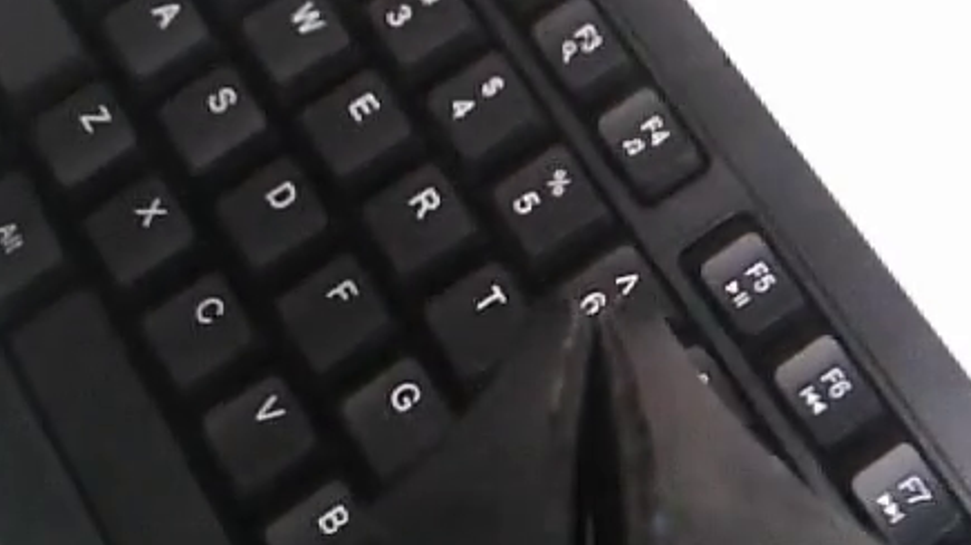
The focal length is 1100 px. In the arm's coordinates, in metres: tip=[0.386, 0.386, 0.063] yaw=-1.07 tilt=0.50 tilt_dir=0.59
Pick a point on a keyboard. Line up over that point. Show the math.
Keyboard: at (268, 88)
Where the gripper would land: (597, 385)
Offset right in the image ≈ -0.055 m
Offset up in the image ≈ 0.048 m
Image right, in the arm's axes = (cos(yaw), sin(yaw)) = (cos(-1.07), sin(-1.07)) = (0.480, -0.877)
Image up, in the arm's axes = (-sin(yaw), cos(yaw)) = (0.877, 0.480)
Move = offset right · image right + offset up · image up = -0.055 · (0.480, -0.877) + 0.048 · (0.877, 0.480) = (0.016, 0.071) m
Target = tip + move = (0.386, 0.386) + (0.016, 0.071) = (0.402, 0.457) m
Length of the move = √(0.016² + 0.071²) = 0.073 m
Lined up to begin with (within 0.02 m)? 0.073 ≥ 0.02, so no
